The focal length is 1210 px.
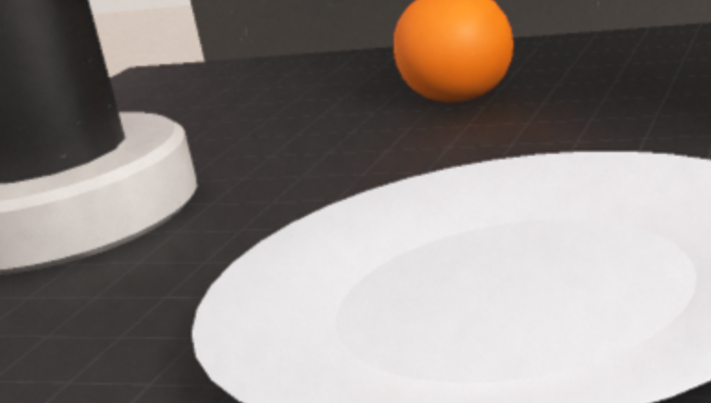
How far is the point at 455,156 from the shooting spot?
61.2cm

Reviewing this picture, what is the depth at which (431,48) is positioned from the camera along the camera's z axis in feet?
2.197

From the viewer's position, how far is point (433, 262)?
48.2cm

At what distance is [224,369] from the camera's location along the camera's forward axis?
1.328 ft

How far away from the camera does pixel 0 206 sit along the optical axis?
559mm
